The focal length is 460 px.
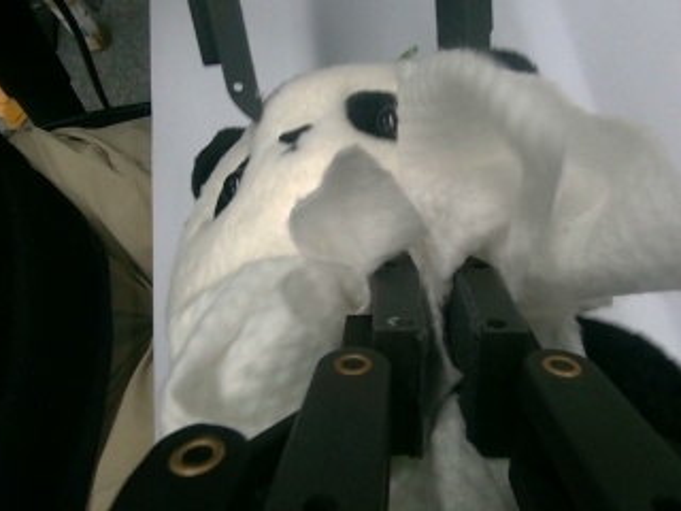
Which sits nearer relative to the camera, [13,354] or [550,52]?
[550,52]

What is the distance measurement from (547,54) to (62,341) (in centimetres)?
34.2

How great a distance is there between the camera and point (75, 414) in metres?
0.31

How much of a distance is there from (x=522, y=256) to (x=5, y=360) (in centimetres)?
30.0

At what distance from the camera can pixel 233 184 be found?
0.413ft

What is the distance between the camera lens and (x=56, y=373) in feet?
0.99

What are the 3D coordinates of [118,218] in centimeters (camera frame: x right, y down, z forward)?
(-16.5, -2.8, 36.1)

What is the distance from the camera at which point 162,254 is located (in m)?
0.23

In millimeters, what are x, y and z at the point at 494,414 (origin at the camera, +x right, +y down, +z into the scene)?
(26, 27, 76)

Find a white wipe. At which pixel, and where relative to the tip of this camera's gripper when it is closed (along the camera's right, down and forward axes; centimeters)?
[590,213], offset (3.5, -1.6, -1.6)

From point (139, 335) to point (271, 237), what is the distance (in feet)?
0.98

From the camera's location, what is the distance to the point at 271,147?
11.0 centimetres

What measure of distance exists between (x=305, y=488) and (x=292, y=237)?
57 mm

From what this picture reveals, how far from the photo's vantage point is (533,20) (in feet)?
0.85

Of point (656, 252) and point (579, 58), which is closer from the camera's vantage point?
point (656, 252)

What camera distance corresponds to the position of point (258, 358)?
3.54 inches

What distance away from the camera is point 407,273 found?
97 millimetres

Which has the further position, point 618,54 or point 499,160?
point 618,54
